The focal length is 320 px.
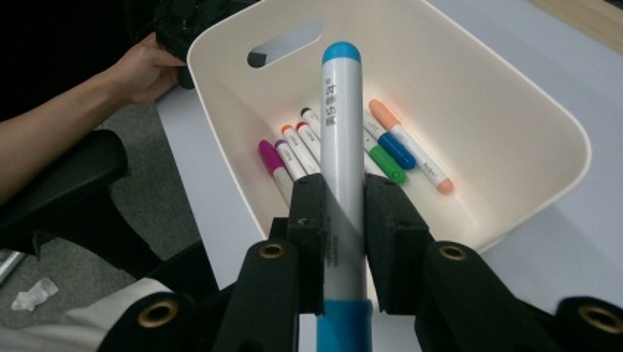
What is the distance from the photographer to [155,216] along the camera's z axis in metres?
1.195

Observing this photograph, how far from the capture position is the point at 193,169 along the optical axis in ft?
1.277

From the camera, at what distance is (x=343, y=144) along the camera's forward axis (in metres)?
0.096

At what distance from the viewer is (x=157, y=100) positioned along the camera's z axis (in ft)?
1.501

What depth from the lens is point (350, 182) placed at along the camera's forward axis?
94mm

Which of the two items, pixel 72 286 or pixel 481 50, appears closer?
pixel 481 50

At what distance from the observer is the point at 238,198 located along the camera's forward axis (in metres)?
0.358

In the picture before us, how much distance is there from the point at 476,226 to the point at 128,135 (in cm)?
151.8

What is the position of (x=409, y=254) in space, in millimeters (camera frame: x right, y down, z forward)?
(21, 17, 68)

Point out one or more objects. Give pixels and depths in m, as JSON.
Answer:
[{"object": "bin", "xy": [515, 110], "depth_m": 0.209}]

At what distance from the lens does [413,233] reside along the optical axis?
0.066m

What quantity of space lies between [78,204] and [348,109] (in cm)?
44.5

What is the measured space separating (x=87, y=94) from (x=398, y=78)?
36.5cm

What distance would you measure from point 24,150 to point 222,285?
0.906 feet

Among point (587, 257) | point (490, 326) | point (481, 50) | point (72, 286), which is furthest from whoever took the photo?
point (72, 286)

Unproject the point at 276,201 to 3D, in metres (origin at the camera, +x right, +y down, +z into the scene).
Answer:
(-0.034, 0.025, 0.316)

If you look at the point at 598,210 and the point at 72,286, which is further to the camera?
the point at 72,286

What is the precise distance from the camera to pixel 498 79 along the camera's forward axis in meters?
0.210
